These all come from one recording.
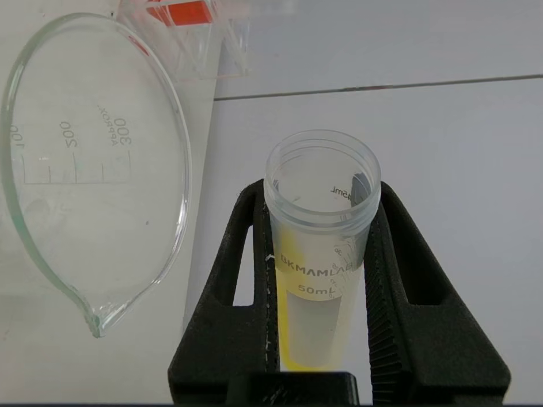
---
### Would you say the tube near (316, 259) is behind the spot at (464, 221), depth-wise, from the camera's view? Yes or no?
No

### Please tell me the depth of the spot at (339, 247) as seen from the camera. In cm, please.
10.5

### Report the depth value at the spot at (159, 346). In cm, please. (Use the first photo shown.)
31.9

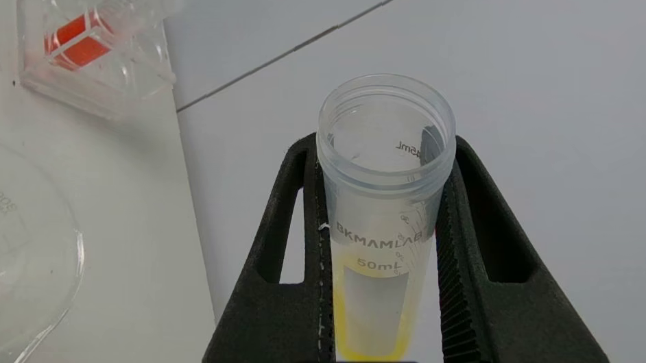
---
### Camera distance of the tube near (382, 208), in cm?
14.2

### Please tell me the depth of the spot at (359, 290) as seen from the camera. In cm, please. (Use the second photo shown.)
17.6

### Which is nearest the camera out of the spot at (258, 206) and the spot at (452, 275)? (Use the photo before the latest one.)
spot at (258, 206)

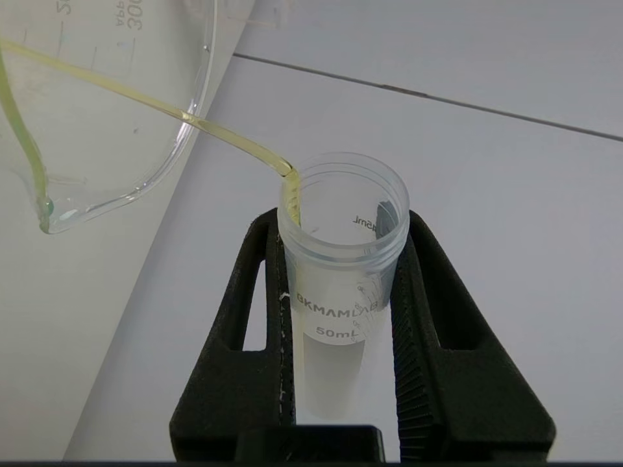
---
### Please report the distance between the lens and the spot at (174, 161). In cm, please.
35.7

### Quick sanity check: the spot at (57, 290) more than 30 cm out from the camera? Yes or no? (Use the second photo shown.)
No

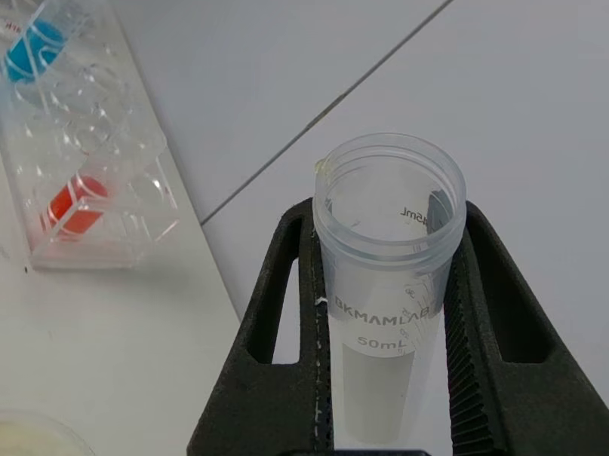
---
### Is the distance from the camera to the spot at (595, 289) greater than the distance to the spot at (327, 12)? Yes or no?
No

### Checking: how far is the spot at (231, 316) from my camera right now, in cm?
46.4

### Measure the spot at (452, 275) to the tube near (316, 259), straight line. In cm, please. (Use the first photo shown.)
27.2

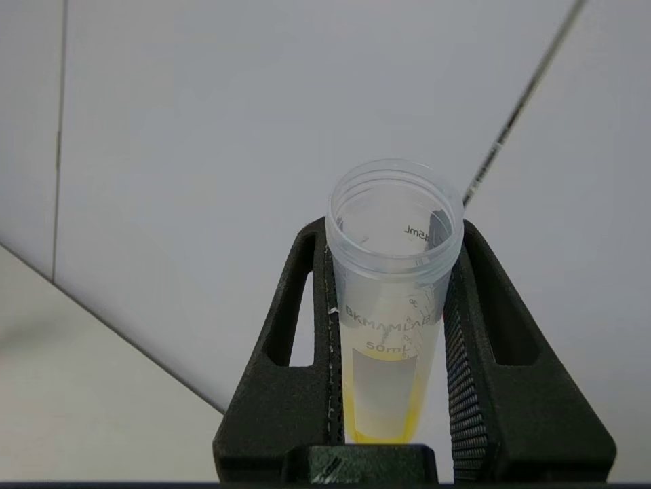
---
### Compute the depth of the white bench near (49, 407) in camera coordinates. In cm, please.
44.0

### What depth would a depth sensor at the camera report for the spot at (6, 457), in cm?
39.2

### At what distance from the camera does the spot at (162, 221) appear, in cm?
45.1

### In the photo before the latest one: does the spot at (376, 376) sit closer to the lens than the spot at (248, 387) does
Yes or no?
No

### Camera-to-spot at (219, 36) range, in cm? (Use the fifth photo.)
35.0

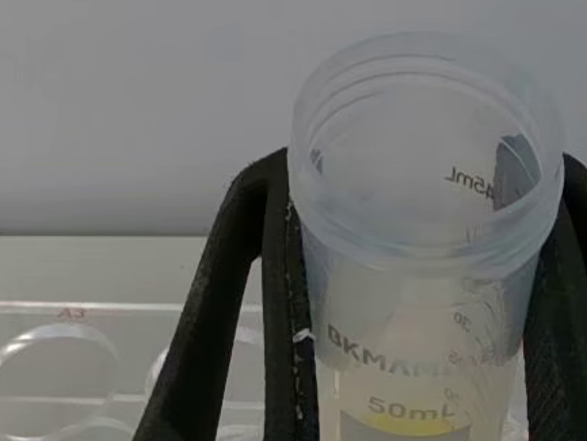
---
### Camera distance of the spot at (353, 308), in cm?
10.7

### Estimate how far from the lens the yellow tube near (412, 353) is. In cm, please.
10.9

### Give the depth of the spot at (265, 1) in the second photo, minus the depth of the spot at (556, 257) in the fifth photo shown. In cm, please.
19.6

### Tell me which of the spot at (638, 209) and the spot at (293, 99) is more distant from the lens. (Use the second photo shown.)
spot at (293, 99)

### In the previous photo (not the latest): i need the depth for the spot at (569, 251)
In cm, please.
28.4

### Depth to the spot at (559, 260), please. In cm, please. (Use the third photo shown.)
35.4

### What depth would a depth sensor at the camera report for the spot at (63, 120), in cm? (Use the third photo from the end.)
35.0

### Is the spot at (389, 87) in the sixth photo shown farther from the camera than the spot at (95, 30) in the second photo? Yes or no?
No

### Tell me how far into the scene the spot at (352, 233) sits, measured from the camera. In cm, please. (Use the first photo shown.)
10.2

